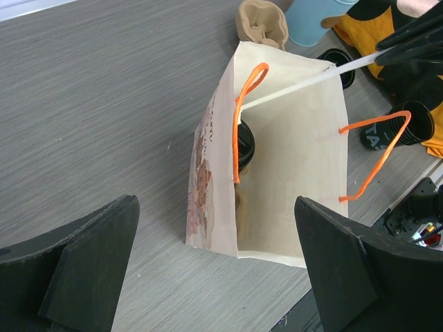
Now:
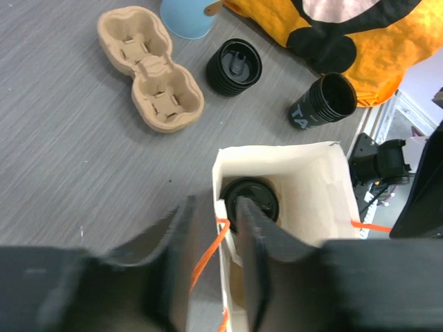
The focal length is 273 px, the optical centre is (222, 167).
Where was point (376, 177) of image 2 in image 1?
[432, 216]
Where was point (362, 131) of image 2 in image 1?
[427, 176]
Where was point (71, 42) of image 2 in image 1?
[212, 15]
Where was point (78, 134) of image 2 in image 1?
[193, 77]
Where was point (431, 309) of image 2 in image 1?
on the gripper
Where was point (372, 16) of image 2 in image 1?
out of view
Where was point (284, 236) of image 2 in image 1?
on the gripper
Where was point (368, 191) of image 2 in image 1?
[419, 232]
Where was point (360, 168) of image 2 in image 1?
[416, 204]
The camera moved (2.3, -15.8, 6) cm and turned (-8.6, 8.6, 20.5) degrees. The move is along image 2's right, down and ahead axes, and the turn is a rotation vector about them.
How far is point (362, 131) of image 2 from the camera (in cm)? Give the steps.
Match in image 1: (427, 176)
Lens distortion: small
Without the rotation = (427, 176) rotated by (8.6, -8.6, -20.5) degrees = (358, 76)
Shift in y = 76 - 131 = -55 px
Pixels from centre = 76 - 167 = -91 px
Depth = (focal length * move down - pixels from centre * move ahead) / shift = (273 * (-15.8) - (-91) * 6) / (-55) = (-4313.4 - (-546)) / (-55) = -3767.4 / (-55) = 68.5 cm
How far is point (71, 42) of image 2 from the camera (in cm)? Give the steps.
Match in image 1: (212, 15)
Lens distortion: small
Without the rotation = (212, 15) rotated by (8.6, -8.6, -20.5) degrees = (100, -26)
Shift in y = -26 - 42 = -68 px
Pixels from centre = -26 - 167 = -193 px
Depth = (focal length * move down - pixels from centre * move ahead) / shift = (273 * (-15.8) - (-193) * 6) / (-68) = (-4313.4 - (-1158)) / (-68) = -3155.4 / (-68) = 46.4 cm
